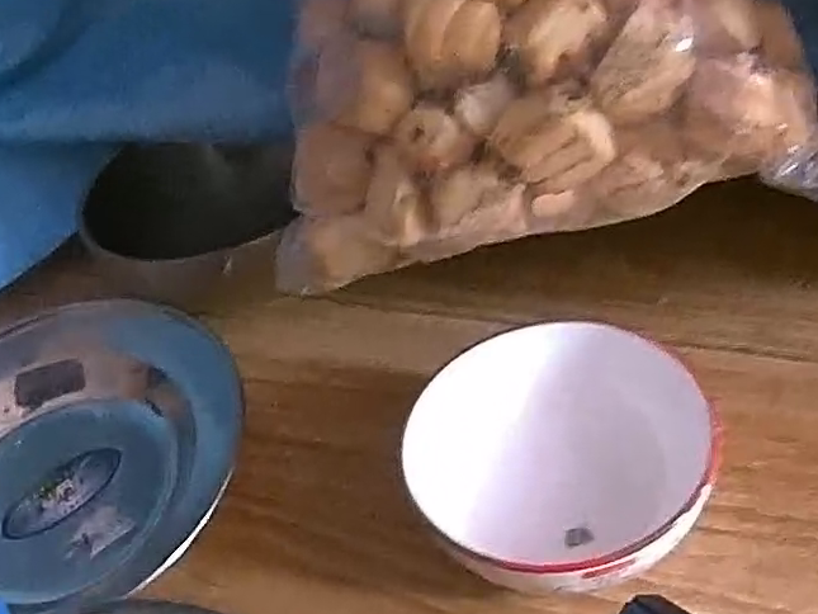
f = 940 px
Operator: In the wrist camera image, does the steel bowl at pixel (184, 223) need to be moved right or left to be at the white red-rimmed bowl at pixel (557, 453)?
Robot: Right
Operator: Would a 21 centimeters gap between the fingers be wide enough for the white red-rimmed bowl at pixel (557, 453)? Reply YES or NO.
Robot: YES
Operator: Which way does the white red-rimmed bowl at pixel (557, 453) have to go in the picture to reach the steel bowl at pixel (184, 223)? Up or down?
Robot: Up
